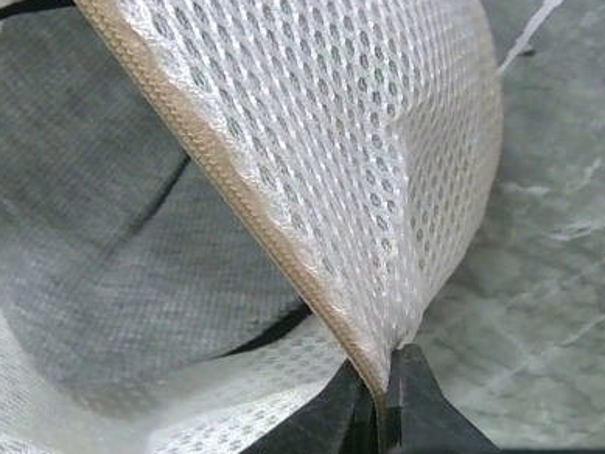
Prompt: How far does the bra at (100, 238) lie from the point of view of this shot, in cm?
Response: 20.2 cm.

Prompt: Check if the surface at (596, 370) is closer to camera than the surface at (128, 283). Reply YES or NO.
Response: NO.

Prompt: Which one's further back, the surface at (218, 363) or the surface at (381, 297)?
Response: The surface at (218, 363).

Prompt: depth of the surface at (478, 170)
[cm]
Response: 20.1 cm.

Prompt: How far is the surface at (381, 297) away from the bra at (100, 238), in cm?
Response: 10.0 cm.

